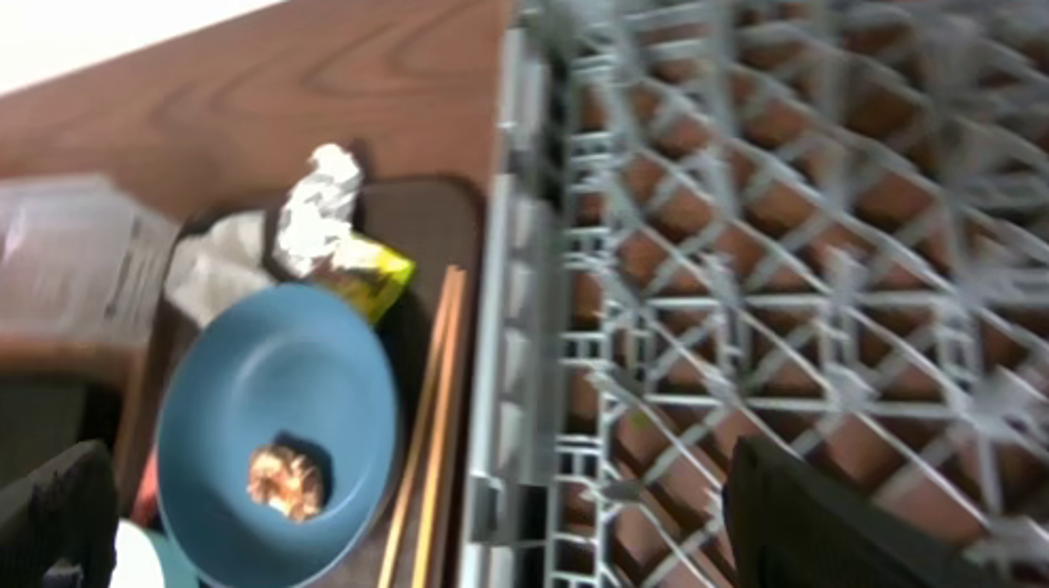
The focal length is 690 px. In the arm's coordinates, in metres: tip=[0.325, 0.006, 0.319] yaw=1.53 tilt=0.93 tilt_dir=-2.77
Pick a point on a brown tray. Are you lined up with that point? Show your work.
Brown tray: at (419, 213)
Spot straight below the gripper: (722, 525)
Offset right in the image ≈ -0.182 m
Offset up in the image ≈ 0.216 m
Image right, in the arm's axes = (cos(yaw), sin(yaw)) = (cos(1.53), sin(1.53)) = (0.041, 0.999)
Image up, in the arm's axes = (-sin(yaw), cos(yaw)) = (-0.999, 0.041)
Move = offset right × image right + offset up × image up = -0.182 × (0.041, 0.999) + 0.216 × (-0.999, 0.041) = (-0.223, -0.173) m
Goal = tip + move = (0.325, 0.006) + (-0.223, -0.173) = (0.102, -0.167) m
Length of the move = √((-0.223)² + (-0.173)²) = 0.282 m
Lined up (within 0.02 m)? 0.282 ≥ 0.02, so no
